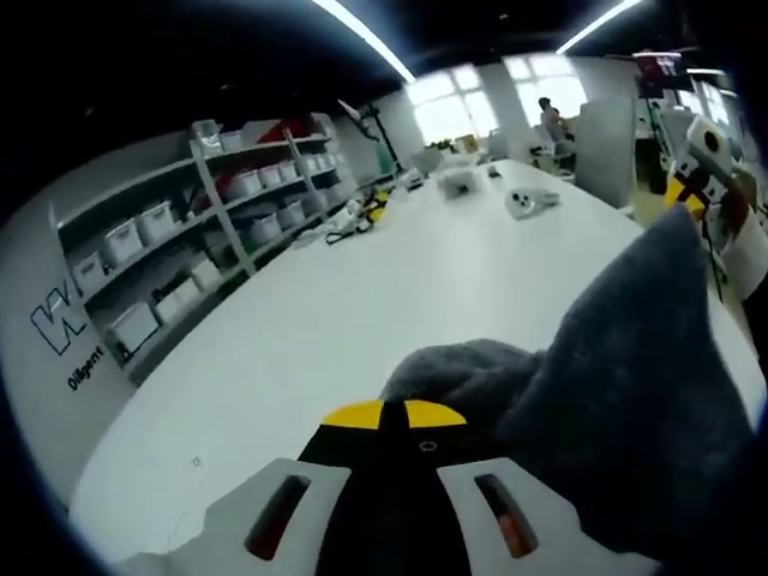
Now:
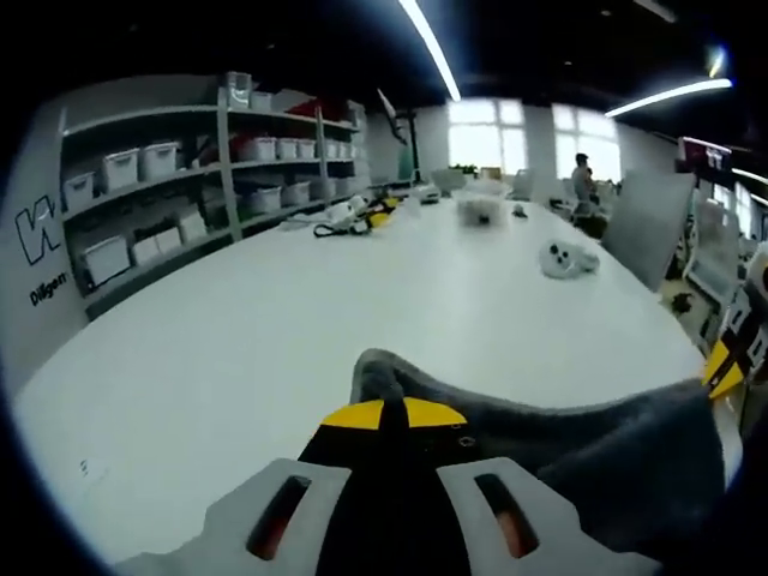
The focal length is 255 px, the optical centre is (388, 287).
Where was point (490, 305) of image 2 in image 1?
[473, 250]
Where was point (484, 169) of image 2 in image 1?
[458, 140]
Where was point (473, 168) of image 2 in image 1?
[448, 142]
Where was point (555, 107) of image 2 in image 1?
[506, 60]
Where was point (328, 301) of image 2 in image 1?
[360, 282]
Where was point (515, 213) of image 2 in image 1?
[490, 174]
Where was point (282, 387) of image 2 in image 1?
[349, 336]
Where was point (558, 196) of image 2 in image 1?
[536, 143]
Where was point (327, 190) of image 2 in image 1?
[318, 202]
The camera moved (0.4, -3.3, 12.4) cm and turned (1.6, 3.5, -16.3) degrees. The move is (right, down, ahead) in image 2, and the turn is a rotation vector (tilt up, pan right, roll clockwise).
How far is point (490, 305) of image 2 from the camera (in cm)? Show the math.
Match in image 1: (473, 250)
Lens distortion: small
Corrected for the turn = (473, 250) rotated by (-1.6, -3.5, 16.3) degrees = (462, 280)
Disparity in x = 462 − 490 = -28 px
Pixels from centre = 462 − 388 = 74 px
Depth = (focal length × move right − pixels from centre × move ahead) / disparity = (255 × 0.4 − 74 × 12.4) / (-28) = (102 − 917.6) / (-28) = -815.6 / (-28) = 29.1 cm
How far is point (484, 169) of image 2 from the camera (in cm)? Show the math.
Match in image 1: (458, 140)
Lens distortion: too large to triangulate
Depth ≈ 306.7 cm
